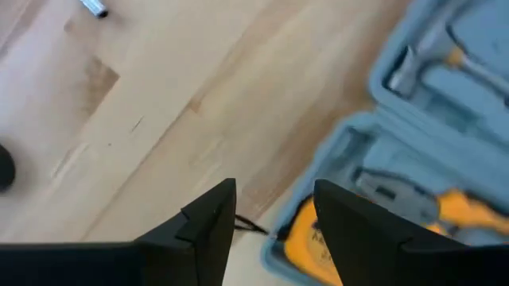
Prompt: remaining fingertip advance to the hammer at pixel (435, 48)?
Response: 0.065 metres

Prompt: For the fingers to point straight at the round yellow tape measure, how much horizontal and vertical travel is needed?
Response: right 0.022 metres and down 0.065 metres

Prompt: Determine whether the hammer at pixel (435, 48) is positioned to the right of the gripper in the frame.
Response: yes

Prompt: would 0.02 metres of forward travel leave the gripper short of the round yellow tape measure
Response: yes

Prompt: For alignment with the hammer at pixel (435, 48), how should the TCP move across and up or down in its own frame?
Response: right 0.095 metres and up 0.058 metres

